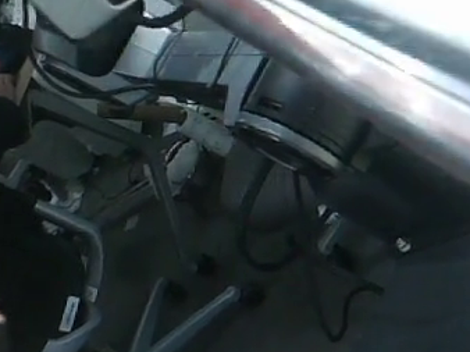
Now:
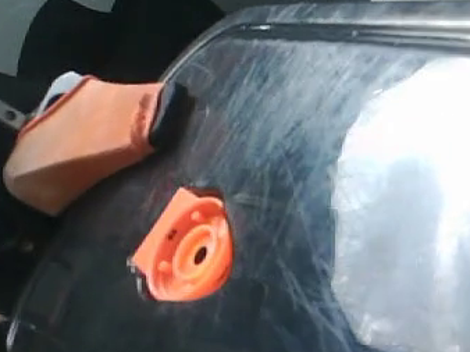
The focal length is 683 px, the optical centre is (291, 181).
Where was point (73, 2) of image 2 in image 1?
out of view
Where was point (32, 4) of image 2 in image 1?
out of view
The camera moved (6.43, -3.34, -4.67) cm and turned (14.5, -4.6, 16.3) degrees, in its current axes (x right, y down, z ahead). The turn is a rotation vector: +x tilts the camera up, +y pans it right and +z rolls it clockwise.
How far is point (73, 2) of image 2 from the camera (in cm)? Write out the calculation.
Same point in image 1: out of view, so can't triangulate
Depth ≈ 111.3 cm
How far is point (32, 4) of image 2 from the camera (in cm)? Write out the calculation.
Same point in image 1: out of view, so can't triangulate
Depth ≈ 111.0 cm
